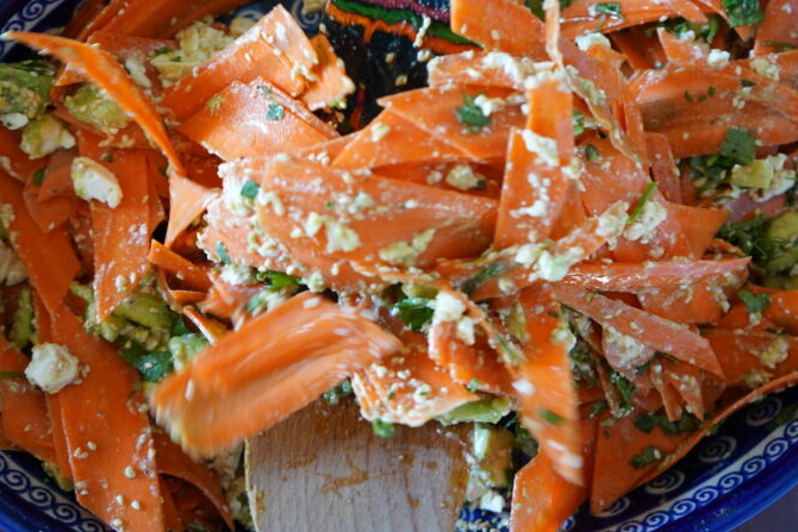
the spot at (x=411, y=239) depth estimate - 34.8 cm.
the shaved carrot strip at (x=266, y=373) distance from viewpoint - 34.4 cm.
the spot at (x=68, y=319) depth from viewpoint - 39.4 cm.
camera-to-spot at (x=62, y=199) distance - 40.1 cm.
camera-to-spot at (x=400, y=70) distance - 39.3 cm.
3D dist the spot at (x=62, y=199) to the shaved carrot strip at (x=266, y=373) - 9.7 cm.
